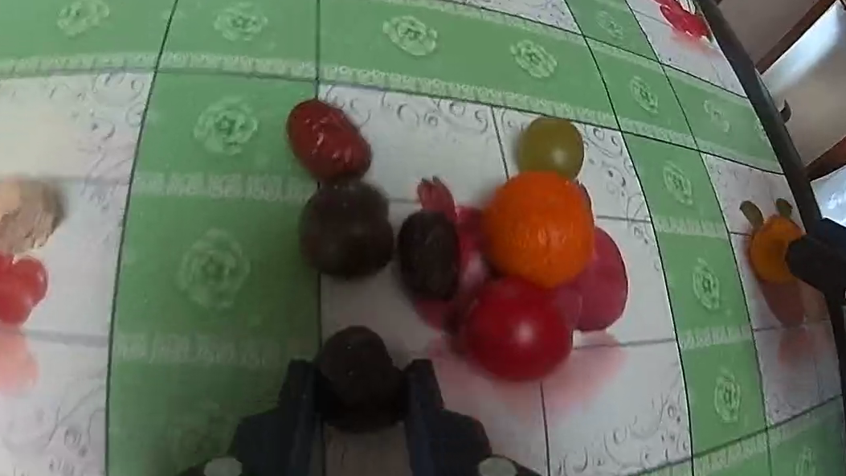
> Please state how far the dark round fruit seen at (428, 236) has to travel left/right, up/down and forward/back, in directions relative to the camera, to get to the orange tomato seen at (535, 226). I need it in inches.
Right: 1.2 inches, up: 0.1 inches, back: 0.2 inches
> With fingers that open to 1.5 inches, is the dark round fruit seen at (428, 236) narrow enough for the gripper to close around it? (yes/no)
Yes
